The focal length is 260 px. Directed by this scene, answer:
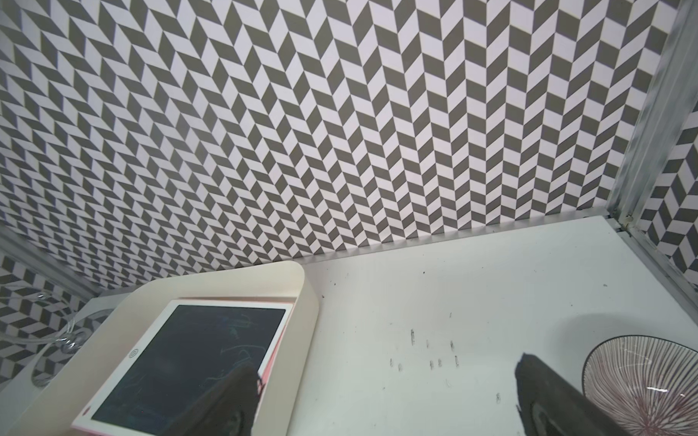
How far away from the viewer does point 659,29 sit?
276 millimetres

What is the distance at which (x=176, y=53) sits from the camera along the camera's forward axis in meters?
0.352

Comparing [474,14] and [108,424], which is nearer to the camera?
[474,14]

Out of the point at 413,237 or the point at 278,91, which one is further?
the point at 413,237

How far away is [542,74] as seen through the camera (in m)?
0.318

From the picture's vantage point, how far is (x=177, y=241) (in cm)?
57.2

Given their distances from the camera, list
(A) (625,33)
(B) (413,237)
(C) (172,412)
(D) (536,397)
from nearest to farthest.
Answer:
(D) (536,397)
(A) (625,33)
(C) (172,412)
(B) (413,237)

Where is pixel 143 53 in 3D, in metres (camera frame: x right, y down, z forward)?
(-0.270, -0.202, 0.357)

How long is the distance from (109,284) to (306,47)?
77.3 centimetres

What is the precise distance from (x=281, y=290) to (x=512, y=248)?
385 millimetres

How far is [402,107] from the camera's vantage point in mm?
360

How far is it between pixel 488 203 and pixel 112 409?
2.066ft

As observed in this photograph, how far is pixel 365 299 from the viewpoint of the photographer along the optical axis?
408 mm

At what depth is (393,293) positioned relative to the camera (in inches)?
15.78

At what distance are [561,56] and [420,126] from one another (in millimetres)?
178

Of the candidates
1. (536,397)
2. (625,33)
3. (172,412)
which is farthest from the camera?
(172,412)

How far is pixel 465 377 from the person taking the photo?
0.286 m

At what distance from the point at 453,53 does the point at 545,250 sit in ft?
0.987

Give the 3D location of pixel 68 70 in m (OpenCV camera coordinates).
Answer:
(-0.390, -0.191, 0.382)

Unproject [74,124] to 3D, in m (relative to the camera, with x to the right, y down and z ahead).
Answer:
(-0.437, -0.138, 0.435)

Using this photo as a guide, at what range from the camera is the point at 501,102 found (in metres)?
0.342

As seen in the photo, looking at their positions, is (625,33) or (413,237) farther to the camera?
(413,237)

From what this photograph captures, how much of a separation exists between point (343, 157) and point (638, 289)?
16.63 inches
